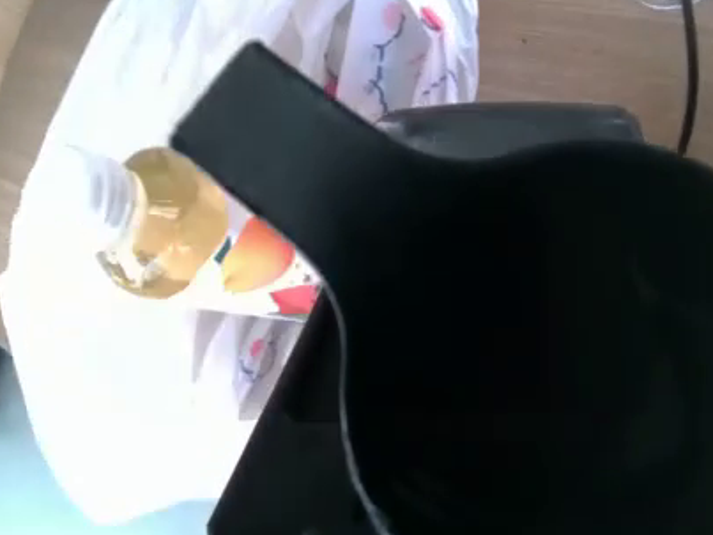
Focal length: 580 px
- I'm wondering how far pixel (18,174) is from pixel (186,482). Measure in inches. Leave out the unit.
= 16
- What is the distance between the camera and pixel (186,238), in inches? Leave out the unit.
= 10
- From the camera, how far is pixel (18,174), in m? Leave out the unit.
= 0.58
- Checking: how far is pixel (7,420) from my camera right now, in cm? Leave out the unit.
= 180
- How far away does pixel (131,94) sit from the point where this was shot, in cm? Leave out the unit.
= 32
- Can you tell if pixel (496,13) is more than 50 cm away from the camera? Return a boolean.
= false
